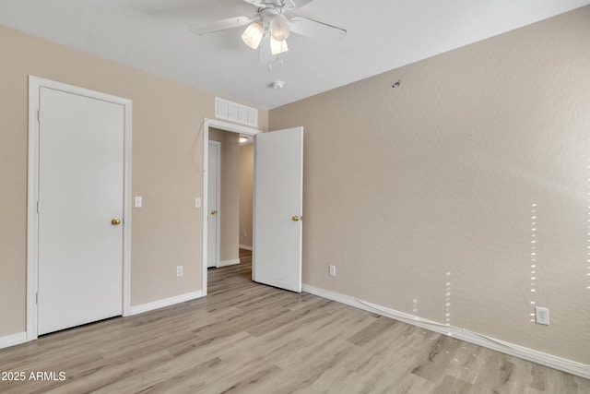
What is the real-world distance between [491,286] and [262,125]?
10.7ft

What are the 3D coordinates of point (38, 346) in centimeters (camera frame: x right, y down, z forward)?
(-203, 118, 213)

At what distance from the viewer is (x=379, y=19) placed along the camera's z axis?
1.98 meters

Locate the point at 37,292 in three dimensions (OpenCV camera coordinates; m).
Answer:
(-2.14, 0.80, 2.24)

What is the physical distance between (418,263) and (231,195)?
3.28m

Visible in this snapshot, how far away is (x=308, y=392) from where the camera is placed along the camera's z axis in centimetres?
168

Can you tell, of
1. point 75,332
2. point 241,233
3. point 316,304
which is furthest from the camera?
point 241,233

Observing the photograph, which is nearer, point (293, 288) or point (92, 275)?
point (92, 275)

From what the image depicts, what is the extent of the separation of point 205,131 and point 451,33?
2.65 meters

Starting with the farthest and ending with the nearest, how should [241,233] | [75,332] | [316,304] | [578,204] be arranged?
[241,233] > [316,304] > [75,332] > [578,204]

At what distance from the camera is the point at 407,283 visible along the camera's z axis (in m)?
2.68

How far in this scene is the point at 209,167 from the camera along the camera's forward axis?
4.61 meters

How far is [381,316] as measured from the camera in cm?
281

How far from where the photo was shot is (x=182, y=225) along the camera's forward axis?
10.2 ft

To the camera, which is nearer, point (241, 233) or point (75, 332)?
point (75, 332)

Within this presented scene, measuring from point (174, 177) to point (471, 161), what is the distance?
2.98 meters

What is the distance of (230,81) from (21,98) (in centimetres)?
178

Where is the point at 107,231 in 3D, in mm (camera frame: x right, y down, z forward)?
(-1815, 330, 2604)

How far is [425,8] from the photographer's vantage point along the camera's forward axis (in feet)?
6.10

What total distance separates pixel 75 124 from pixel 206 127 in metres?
1.27

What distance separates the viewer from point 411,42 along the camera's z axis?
2.29 m

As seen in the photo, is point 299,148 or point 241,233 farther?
point 241,233

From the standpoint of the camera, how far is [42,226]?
2.27 metres
